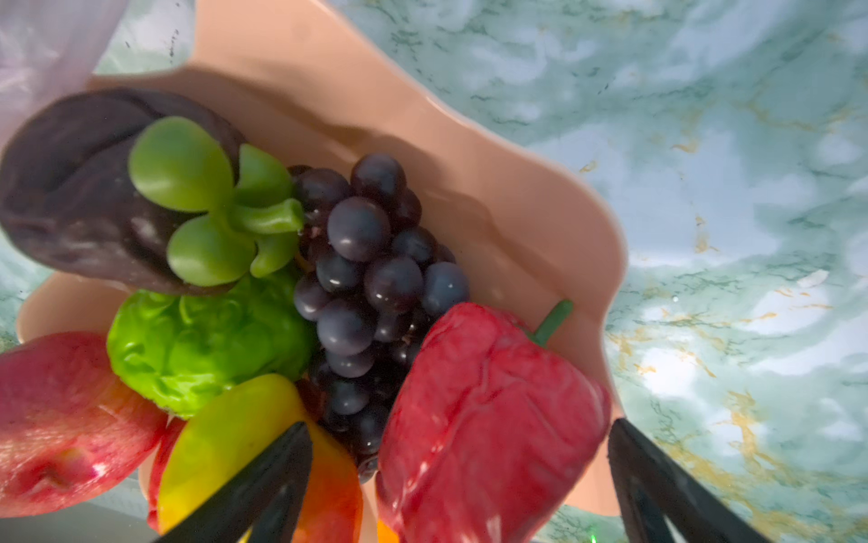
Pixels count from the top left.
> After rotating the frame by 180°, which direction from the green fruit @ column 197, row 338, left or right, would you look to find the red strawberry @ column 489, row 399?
Left
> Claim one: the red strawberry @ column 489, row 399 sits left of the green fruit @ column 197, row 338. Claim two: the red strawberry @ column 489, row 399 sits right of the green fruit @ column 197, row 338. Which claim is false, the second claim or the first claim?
The first claim
